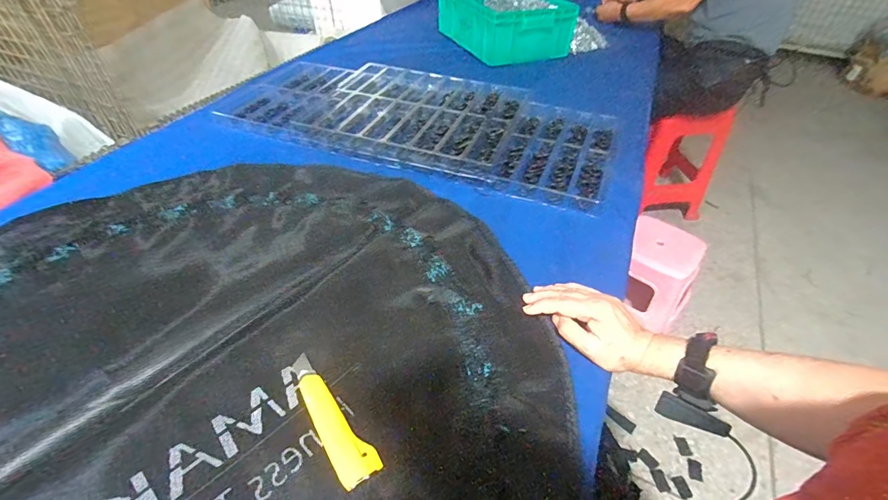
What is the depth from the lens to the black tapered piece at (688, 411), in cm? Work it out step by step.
Opposite edges: (658, 399), (728, 435)
Actual size across the view: about 8.9 cm
Apparent size = sqrt((728 - 658)^2 + (435 - 399)^2) = 79 px
Focal length: about 400 px
Depth = focal length * actual size / apparent size = 400 * 8.9 / 79 = 45.1 cm
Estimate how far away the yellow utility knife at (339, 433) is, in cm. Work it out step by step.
Opposite edges: (298, 357), (367, 479)
Actual size across the view: about 15.5 cm
Apparent size = sqrt((367 - 298)^2 + (479 - 357)^2) = 140 px
Depth = focal length * actual size / apparent size = 400 * 15.5 / 140 = 44.3 cm
